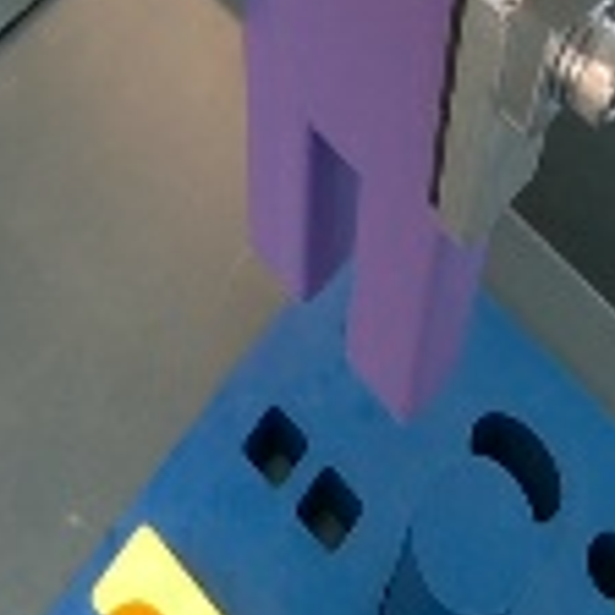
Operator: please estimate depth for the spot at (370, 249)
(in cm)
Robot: about 16.3 cm
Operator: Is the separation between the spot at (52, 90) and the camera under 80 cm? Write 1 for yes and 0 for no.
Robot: 1
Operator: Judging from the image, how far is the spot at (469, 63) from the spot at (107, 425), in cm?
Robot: about 36.4 cm
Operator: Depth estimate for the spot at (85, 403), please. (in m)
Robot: about 0.452 m
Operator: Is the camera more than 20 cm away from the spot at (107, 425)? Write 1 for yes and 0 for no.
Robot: 1
